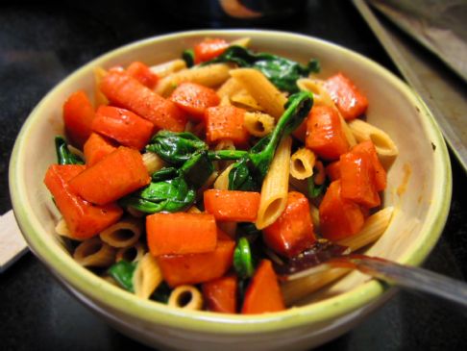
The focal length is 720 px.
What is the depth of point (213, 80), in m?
0.361
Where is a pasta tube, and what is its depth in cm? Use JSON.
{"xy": [275, 186], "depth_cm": 29.7}
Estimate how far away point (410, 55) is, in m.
0.452
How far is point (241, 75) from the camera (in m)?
0.337
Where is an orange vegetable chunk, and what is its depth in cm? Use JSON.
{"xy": [142, 101], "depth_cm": 33.1}
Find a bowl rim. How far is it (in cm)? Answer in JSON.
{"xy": [205, 317], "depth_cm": 24.3}
